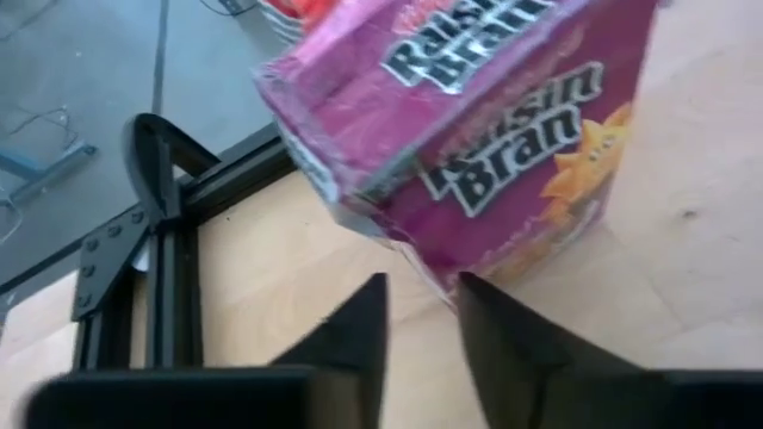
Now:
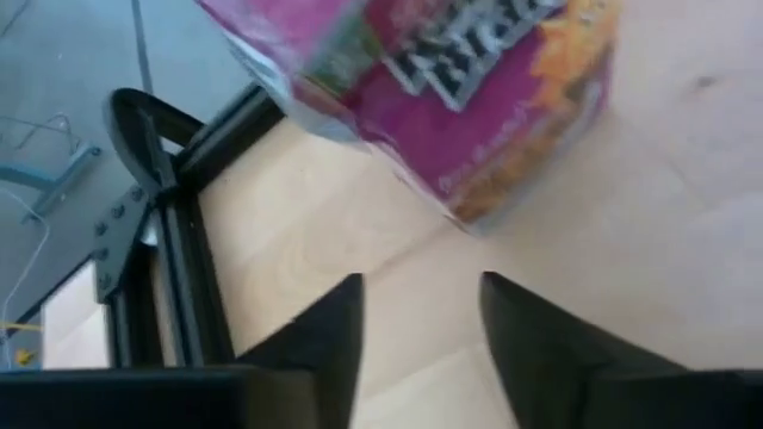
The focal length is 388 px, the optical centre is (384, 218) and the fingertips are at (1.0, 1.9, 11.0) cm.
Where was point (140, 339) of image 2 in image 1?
[108, 362]
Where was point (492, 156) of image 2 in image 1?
[498, 259]
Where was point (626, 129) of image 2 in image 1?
[616, 244]
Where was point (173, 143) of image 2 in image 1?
[182, 171]
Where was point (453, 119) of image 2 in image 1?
[468, 223]
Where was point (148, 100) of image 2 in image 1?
[167, 128]
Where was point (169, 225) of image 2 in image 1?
[164, 254]
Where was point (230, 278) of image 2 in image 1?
[214, 317]
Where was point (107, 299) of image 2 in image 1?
[83, 318]
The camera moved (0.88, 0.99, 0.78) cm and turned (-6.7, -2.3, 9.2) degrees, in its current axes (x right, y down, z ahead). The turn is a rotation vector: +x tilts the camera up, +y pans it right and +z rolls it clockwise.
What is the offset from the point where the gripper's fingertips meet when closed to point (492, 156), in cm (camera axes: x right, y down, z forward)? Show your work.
In image 1: (498, 259)
Lens distortion: small
Without the rotation = (498, 259) rotated by (6.7, 2.3, -9.2) degrees = (516, 194)
Disparity in y = 194 - 156 = 38 px
Pixels from centre = 194 - 218 = -24 px
Depth = (focal length * move down - pixels from centre * move ahead) / disparity = (388 * 0.99 - (-24) * 0.78) / 38 = (384.12 - (-18.72)) / 38 = 402.84 / 38 = 10.6 cm
Right of the camera = (x - centre x) * depth / focal length = (492 - 384) * 10.6 / 388 = 3.0 cm
Down from the camera = (y - centre y) * depth / focal length = (156 - 218) * 10.6 / 388 = -1.7 cm
Offset = (right, down, depth) - fingertips = (3.0, -1.7, 10.6) - (1.0, 1.9, 11.0) = (2.0, -3.6, -0.4) cm
Between the fingers? no
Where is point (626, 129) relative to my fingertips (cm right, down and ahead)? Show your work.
In image 1: (616, 244)
Lens distortion: small
Without the rotation = (616, 244) rotated by (6.7, 2.3, -9.2) degrees = (636, 159)
Disparity in y = 159 - 129 = 30 px
Pixels from centre = 159 - 218 = -59 px
Depth = (focal length * move down - pixels from centre * move ahead) / disparity = (388 * 0.99 - (-59) * 0.78) / 30 = (384.12 - (-46.02)) / 30 = 430.14 / 30 = 14.3 cm
Right of the camera = (x - centre x) * depth / focal length = (626 - 384) * 14.3 / 388 = 8.9 cm
Down from the camera = (y - centre y) * depth / focal length = (129 - 218) * 14.3 / 388 = -3.3 cm
Offset = (right, down, depth) - fingertips = (8.9, -3.3, 14.3) - (1.0, 1.9, 11.0) = (7.9, -5.2, 3.3) cm
Between the fingers? no
